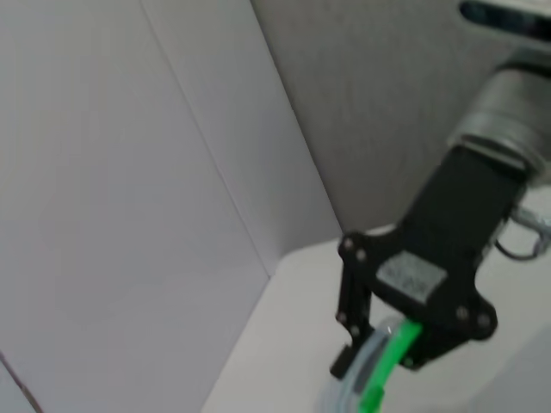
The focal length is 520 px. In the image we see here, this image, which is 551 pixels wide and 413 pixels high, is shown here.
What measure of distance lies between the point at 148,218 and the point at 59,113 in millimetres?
110

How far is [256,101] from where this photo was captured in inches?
24.76

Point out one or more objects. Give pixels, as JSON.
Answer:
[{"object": "zipper", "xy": [377, 394]}]

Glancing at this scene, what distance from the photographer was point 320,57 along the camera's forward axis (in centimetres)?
64.5

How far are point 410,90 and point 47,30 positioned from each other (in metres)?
0.388

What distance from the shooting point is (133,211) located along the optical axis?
44.0 centimetres

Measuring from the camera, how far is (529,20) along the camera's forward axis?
0.482 ft

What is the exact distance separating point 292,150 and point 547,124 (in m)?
0.504

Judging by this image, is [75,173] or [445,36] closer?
[75,173]

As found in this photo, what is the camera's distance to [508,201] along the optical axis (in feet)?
0.593

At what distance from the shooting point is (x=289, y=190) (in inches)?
25.87

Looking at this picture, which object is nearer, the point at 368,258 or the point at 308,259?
the point at 368,258

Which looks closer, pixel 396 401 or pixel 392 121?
pixel 396 401

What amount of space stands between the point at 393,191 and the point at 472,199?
20.00 inches

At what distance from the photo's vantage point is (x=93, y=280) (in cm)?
39.6

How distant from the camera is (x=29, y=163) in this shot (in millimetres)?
374

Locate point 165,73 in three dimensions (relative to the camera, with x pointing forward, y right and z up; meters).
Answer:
(0.505, -0.099, 0.130)

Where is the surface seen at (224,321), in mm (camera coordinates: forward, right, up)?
(503, -43, -108)
